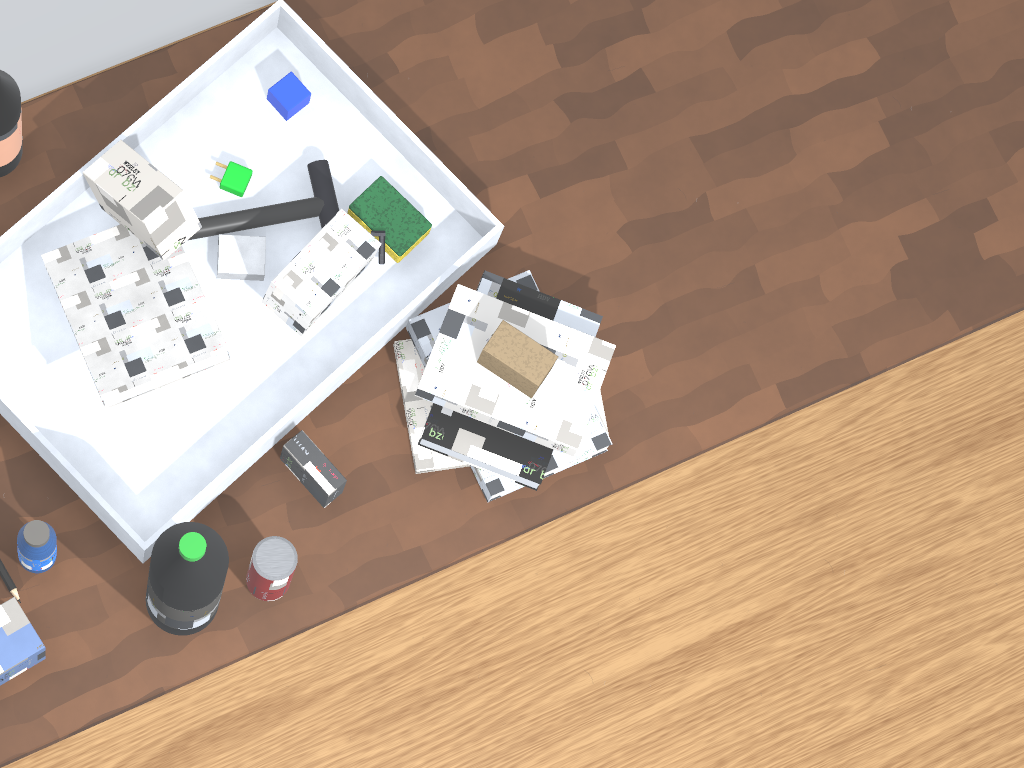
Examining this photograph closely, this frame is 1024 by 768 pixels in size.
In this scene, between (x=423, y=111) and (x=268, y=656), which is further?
(x=268, y=656)

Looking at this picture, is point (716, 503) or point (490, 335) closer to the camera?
point (490, 335)

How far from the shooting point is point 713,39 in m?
4.104

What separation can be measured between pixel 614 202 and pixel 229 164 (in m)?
0.489

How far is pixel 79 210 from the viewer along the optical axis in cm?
392.6

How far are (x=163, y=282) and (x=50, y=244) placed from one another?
0.579 feet

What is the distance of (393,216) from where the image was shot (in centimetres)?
394.4

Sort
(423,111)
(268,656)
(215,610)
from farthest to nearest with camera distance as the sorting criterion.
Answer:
1. (268,656)
2. (423,111)
3. (215,610)

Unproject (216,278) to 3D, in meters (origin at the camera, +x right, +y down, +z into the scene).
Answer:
(-0.365, -0.130, 3.928)

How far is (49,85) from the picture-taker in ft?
15.438

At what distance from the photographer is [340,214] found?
12.674ft

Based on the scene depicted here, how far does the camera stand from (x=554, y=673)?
181.30 inches

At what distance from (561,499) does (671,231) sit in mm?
380

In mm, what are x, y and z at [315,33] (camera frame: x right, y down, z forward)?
(-244, -435, 3952)

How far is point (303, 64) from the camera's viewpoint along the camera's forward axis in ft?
13.175

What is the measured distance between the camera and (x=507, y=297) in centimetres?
388.8

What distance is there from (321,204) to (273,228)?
68mm
